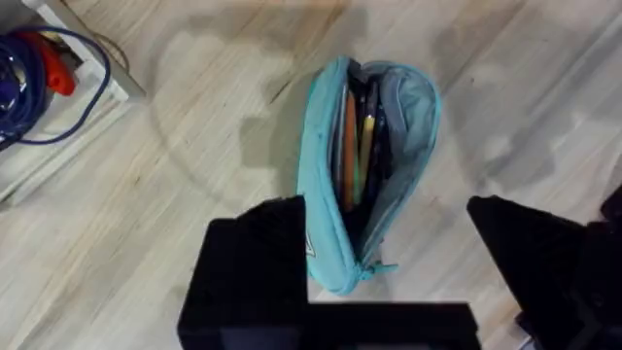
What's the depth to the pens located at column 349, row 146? Around 34.8 cm.
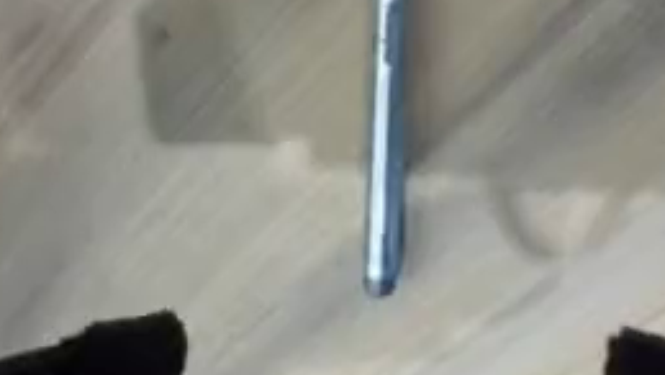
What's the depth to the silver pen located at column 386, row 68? Around 25.6 cm.
